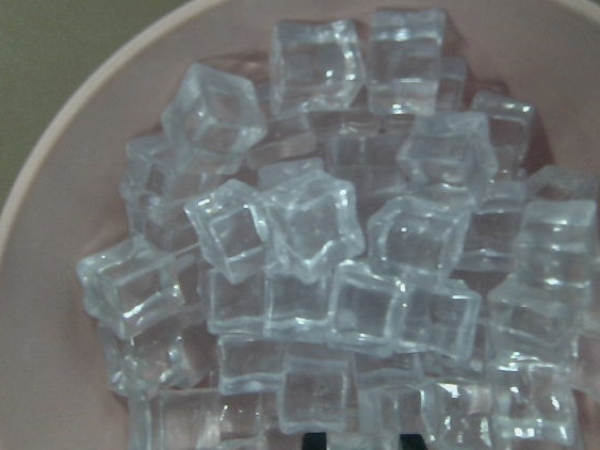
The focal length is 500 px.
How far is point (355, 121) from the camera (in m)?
0.152
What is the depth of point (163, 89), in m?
0.134
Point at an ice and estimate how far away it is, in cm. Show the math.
Pixel: (405, 44)
Edge pixels: (407, 11), (407, 113)
Size in pixels = 113 − 11 = 102 px
Real size ≈ 2.8 cm
Depth = focal length × real size ÷ size in pixels = 500 × 2.8 ÷ 102 = 13.7 cm
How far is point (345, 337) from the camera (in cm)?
15.1
